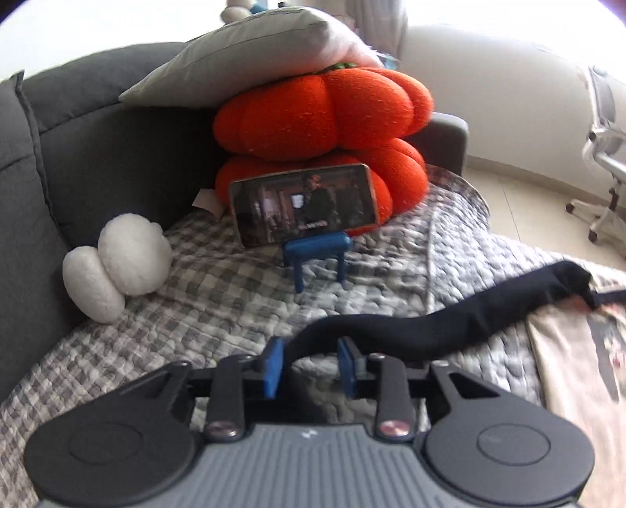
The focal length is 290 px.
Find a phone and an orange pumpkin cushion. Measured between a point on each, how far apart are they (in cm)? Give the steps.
Phone: at (301, 203), depth ≈ 31.3 cm
Orange pumpkin cushion: at (301, 117), depth ≈ 32.2 cm
Gap in the image plane ≈ 11.5 cm
Depth gap = 32.2 − 31.3 = 0.9 cm
Distance = √(gap in the image plane² + depth gap²) = √(11.5² + 0.9²) = 11.5 cm
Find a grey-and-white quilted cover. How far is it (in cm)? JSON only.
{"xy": [225, 299], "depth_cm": 33.4}
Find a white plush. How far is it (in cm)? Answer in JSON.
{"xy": [131, 260], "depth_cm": 30.2}
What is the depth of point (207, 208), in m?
0.480
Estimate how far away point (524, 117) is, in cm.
136.4
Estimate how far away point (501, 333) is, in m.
0.248
